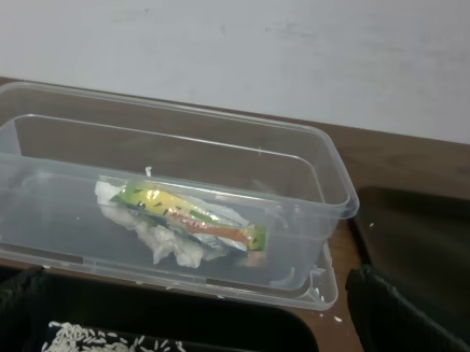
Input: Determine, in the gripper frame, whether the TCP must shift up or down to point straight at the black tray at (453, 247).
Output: To aim directly at the black tray at (453, 247), the end effector must shift, in its own frame, down.
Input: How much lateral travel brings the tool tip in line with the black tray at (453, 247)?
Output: Roughly 27.3 cm right for the black tray at (453, 247).
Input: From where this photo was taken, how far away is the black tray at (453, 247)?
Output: It's roughly 37.1 cm from the lens.
